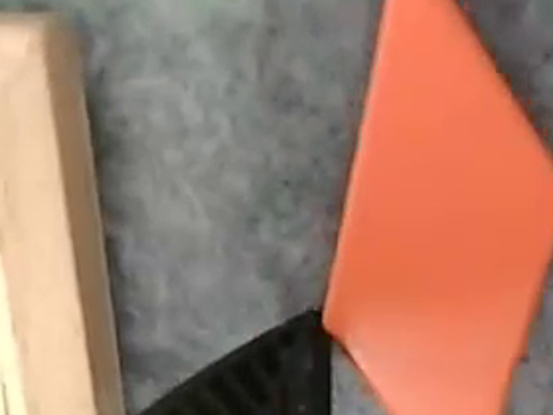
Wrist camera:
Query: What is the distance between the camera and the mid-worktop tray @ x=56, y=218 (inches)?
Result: 4.3 in
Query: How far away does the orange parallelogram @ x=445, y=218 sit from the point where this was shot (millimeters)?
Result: 106 mm
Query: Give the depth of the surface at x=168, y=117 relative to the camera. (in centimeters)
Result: 11.5 cm
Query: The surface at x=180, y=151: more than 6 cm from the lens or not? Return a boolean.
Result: true
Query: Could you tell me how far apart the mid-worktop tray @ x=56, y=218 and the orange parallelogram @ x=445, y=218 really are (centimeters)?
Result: 4.7 cm
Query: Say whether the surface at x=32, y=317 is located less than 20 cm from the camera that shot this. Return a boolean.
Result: true
